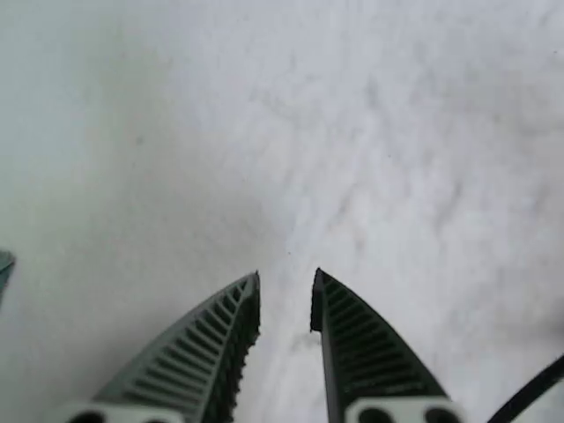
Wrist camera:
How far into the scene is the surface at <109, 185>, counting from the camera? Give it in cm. 18.9 cm
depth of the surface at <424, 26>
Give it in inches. 6.9 in
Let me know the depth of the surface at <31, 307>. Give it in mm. 188 mm
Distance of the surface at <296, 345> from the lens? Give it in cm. 16.8 cm
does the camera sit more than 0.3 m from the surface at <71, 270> No
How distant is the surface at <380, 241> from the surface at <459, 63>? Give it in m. 0.083 m
